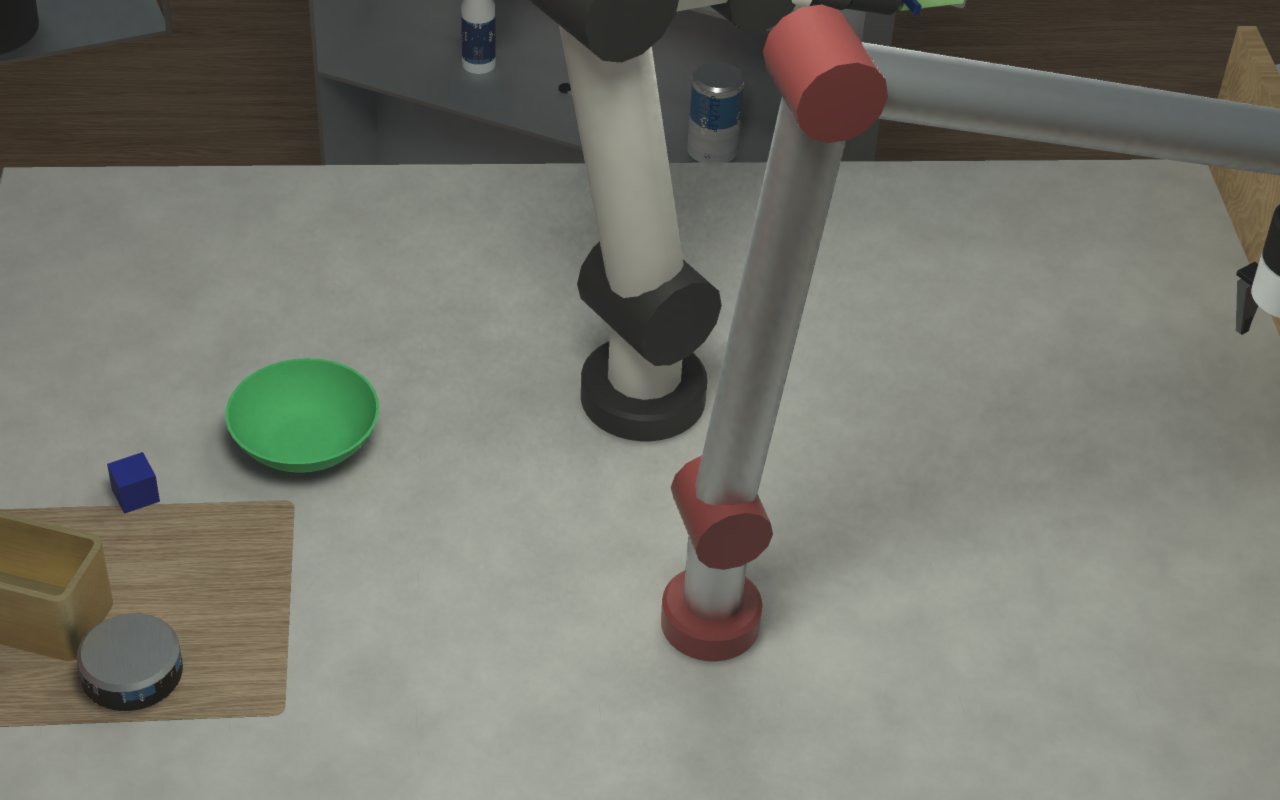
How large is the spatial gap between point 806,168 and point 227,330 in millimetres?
823

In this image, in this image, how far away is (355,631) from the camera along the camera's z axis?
1860 mm

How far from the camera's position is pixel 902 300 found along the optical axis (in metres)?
2.212

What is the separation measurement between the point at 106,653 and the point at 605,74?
638 mm

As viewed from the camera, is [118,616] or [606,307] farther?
[606,307]

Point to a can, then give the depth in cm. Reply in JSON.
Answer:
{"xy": [130, 662], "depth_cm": 178.0}

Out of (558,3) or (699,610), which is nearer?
(558,3)

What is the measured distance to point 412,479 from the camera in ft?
6.550

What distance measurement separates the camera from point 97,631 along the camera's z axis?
1.803 metres

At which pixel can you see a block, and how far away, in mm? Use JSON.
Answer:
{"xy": [133, 482], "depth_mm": 1931}

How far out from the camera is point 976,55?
12.727 ft

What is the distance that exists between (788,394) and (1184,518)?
15.60 inches

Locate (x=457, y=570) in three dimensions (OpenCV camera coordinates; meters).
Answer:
(-0.164, 0.153, 1.917)

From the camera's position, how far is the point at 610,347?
6.646 ft

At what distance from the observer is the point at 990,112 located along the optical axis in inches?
60.06

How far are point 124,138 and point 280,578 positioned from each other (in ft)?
6.172

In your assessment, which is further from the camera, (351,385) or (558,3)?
(351,385)

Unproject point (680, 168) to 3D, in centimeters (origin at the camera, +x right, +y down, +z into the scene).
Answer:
(4.5, -25.6, 235.9)

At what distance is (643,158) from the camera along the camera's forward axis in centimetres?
181.6
